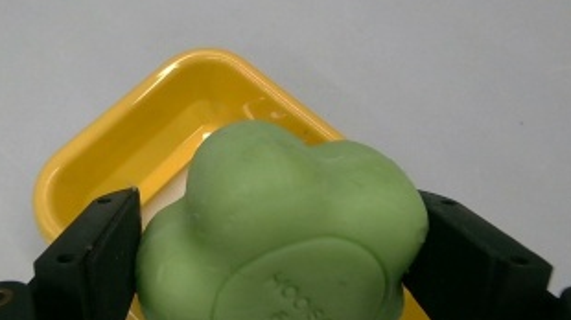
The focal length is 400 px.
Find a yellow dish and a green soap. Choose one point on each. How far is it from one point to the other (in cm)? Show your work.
Yellow dish: pixel (207, 91), depth ≈ 16.0 cm
Green soap: pixel (277, 252), depth ≈ 7.2 cm
Offset across the image ≈ 5.6 cm
Depth offset = 16.0 - 7.2 = 8.8 cm
Distance = sqrt(offset across the image^2 + depth offset^2) = sqrt(5.6^2 + 8.8^2) = 10.4 cm
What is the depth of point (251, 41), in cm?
19.7
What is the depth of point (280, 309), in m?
0.077
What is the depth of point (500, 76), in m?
0.194
